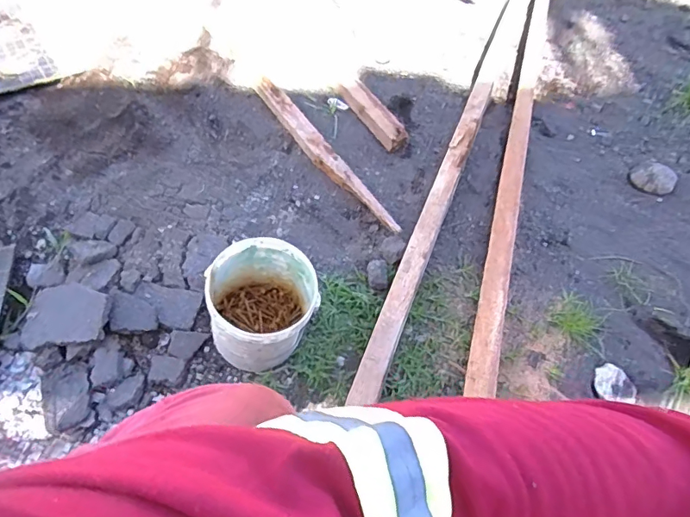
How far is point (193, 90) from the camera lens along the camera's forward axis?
3.866 ft

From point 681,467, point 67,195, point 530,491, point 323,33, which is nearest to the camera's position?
point 530,491

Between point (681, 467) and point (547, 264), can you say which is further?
point (547, 264)

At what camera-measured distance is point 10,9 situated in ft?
4.17

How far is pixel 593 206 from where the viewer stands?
110.3cm

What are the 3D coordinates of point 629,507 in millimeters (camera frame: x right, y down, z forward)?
(140, 123, 243)

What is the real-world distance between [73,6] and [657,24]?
5.454 feet

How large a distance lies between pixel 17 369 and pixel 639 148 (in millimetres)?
1432

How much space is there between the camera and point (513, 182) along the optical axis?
3.460ft

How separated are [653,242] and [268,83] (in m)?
0.94

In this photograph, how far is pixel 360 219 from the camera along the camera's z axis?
1043 millimetres

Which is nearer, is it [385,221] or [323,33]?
[385,221]

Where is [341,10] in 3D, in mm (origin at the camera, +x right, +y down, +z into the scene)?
(-13, -739, 1427)

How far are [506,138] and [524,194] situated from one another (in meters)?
0.16

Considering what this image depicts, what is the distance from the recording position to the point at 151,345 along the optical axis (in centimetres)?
88.5

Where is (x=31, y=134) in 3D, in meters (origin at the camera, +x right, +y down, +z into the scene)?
(-0.716, -0.283, 1.064)

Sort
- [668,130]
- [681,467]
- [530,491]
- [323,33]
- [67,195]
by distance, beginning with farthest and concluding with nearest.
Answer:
[323,33], [668,130], [67,195], [681,467], [530,491]

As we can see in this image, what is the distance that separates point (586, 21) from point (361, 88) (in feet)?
2.51

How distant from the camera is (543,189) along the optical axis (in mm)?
1109

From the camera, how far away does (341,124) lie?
1.16 metres

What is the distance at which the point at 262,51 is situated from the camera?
126.9 cm

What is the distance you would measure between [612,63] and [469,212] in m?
0.68

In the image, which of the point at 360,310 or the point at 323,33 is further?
the point at 323,33
